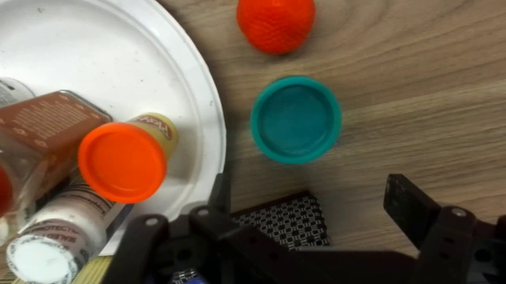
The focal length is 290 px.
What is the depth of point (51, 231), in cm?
16.2
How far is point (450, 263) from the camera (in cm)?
8.1
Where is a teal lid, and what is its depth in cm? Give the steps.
Location: (295, 113)
Edge pixels: (250, 120), (340, 120)
Apparent size = 340 - 250 = 90 px
Actual size: about 5.1 cm
Distance from the camera = focal length * actual size / apparent size = 290 * 5.1 / 90 = 16.4 cm
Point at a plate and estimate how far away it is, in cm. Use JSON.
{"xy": [108, 49], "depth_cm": 20.0}
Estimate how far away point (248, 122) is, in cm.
22.0
